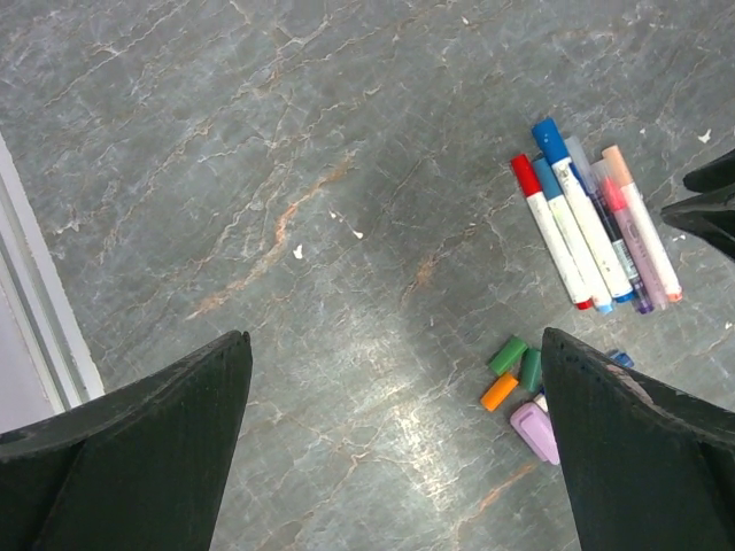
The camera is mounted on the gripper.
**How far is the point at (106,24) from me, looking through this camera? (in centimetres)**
~39.2cm

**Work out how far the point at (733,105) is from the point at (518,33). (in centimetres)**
~16.7cm

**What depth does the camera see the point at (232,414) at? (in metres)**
~0.133m

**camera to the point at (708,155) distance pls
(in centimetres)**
~34.9cm

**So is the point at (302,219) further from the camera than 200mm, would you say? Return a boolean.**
true

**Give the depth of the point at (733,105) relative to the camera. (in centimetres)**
~34.6cm

